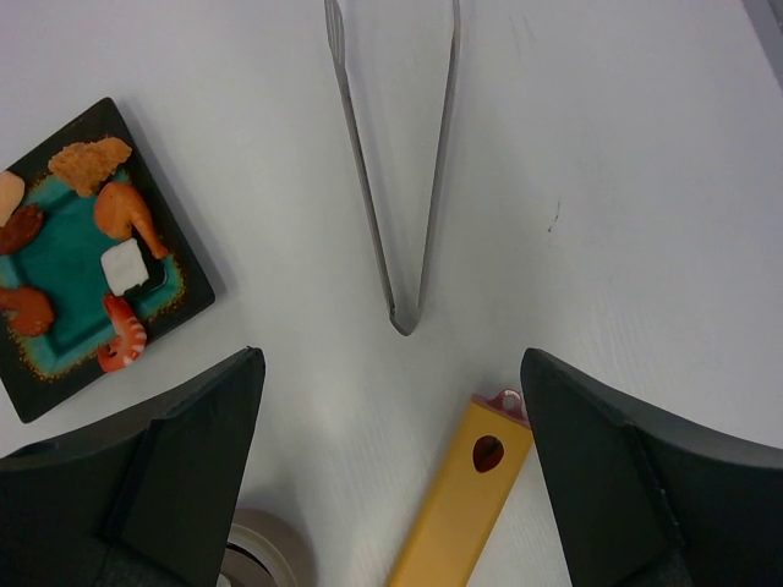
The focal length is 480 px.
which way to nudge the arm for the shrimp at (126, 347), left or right left
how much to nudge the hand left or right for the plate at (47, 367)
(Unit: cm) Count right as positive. -30.2
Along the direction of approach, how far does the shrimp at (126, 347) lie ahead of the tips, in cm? 13.1
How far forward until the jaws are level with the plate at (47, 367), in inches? 5.5
